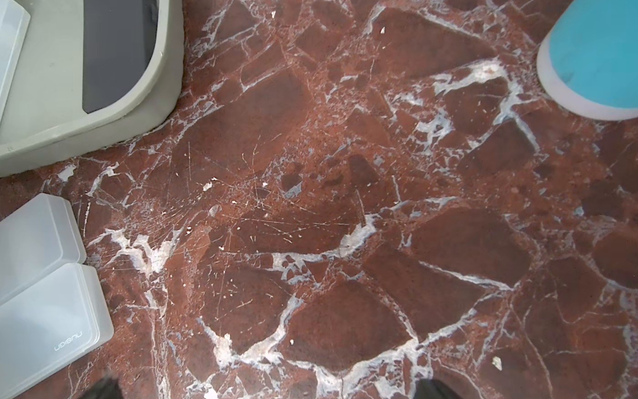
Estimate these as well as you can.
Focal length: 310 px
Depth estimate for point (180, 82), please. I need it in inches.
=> Looking through the camera, point (180, 82) is about 10.6 in away.
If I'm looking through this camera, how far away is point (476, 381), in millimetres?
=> In camera coordinates, point (476, 381) has a depth of 216 mm.
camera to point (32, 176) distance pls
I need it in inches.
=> Point (32, 176) appears at a camera distance of 10.9 in.
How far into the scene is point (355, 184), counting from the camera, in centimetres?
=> From where the picture was taken, point (355, 184) is about 25.2 cm away.
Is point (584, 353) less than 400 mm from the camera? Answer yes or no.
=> yes
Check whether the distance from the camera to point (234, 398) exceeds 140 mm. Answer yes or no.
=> yes
